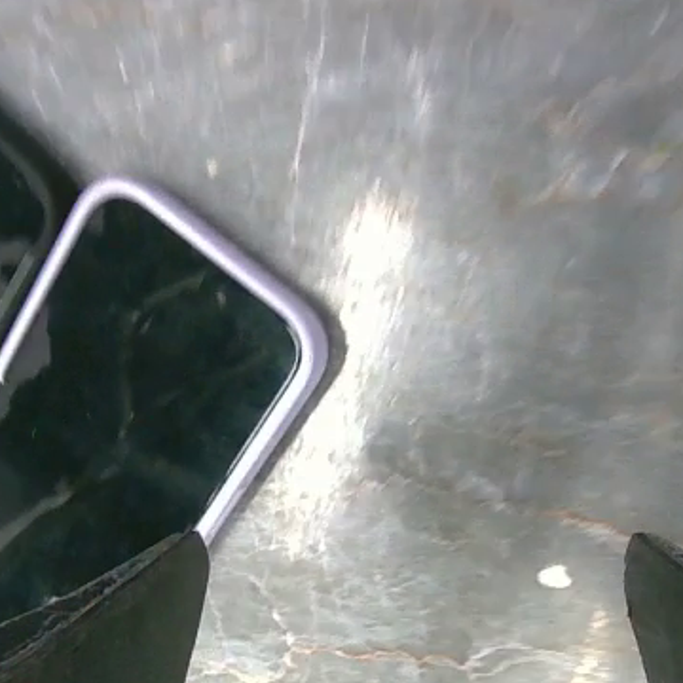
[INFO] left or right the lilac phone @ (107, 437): Left.
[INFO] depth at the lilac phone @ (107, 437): 0.200 metres.
